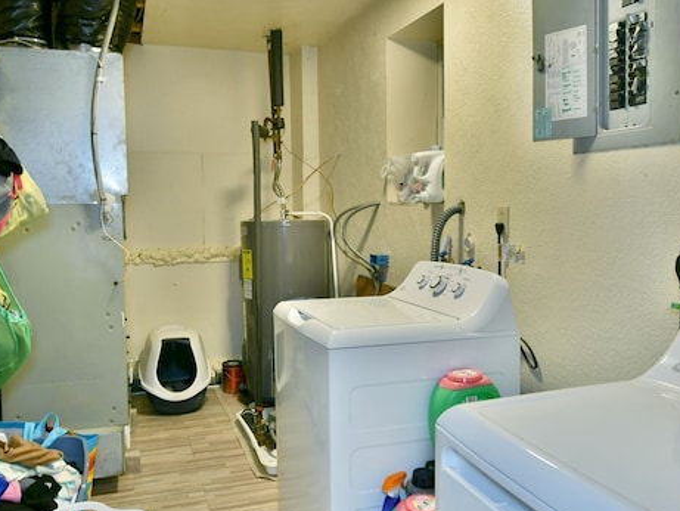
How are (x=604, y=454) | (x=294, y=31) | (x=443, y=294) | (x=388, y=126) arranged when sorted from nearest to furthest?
(x=604, y=454) → (x=443, y=294) → (x=388, y=126) → (x=294, y=31)

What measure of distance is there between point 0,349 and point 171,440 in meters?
1.40

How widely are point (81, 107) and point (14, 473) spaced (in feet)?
4.53

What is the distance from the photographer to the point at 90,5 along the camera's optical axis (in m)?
2.19

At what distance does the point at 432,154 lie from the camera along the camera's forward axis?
2.52 metres

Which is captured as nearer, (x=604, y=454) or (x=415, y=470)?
(x=604, y=454)

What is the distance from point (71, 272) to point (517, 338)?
1.72 m

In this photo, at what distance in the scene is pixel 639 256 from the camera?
61.4 inches

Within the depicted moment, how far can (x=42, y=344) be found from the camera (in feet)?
7.25

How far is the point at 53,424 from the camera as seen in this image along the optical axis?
84.4 inches

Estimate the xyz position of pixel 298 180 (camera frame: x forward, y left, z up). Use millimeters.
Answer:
(3978, 300, 535)

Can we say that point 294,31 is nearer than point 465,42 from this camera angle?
No

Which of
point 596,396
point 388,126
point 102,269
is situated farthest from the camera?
point 388,126

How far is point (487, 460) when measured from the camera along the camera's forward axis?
3.24ft

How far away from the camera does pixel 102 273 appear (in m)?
2.27

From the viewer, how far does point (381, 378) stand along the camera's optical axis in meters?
1.61

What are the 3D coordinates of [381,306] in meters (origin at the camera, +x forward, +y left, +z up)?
(2.01, -0.14, -0.18)

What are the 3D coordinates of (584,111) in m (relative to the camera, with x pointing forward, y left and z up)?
(1.66, -0.70, 0.42)

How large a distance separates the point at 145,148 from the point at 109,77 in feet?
4.69

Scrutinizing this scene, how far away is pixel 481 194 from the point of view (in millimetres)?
2190

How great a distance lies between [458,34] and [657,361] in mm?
1484

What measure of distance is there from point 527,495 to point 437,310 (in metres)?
1.01

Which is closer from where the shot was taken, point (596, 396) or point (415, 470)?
point (596, 396)
